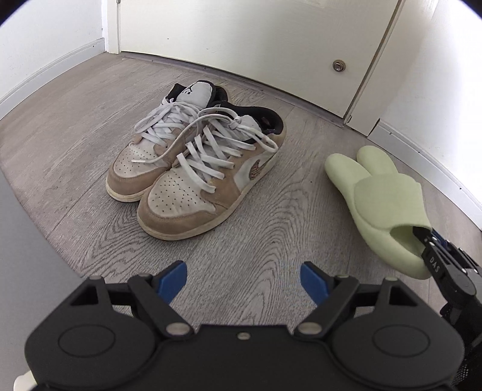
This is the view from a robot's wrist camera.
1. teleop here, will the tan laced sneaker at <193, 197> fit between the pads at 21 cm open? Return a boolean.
true
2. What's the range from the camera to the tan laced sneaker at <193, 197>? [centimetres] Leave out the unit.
25.0
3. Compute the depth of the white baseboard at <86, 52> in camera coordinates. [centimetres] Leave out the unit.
51.4
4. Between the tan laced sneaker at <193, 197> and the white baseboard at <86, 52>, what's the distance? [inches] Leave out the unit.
32.7
